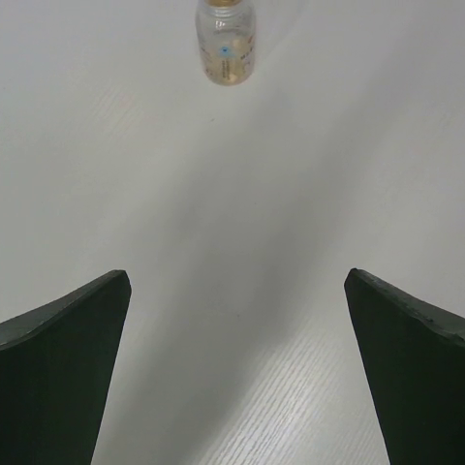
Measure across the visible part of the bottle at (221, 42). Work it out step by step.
Actual size ≈ 4.7 cm
Edge pixels: (199, 42), (254, 42)
Size in the image = 254 - 199 = 55 px
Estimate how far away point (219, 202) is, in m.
0.341
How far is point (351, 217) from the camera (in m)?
0.337
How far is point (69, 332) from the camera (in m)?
0.098
